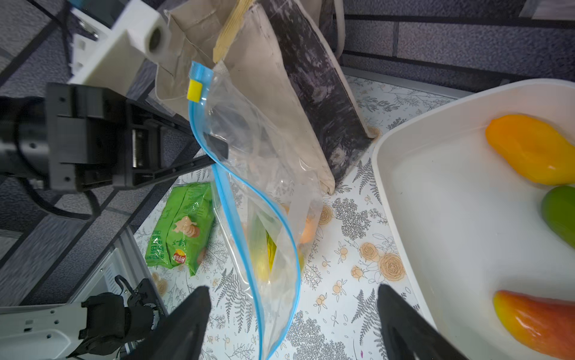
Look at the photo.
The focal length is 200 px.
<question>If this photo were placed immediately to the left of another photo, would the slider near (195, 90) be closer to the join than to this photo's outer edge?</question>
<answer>no</answer>
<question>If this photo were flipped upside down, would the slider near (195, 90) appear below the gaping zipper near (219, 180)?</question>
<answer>yes</answer>
